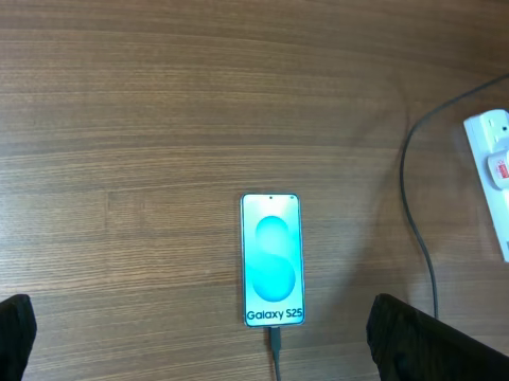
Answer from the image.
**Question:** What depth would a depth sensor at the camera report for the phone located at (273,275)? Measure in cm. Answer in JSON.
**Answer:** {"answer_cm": 38.1}

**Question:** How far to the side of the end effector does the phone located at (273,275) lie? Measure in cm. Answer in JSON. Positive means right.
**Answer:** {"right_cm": 7.6}

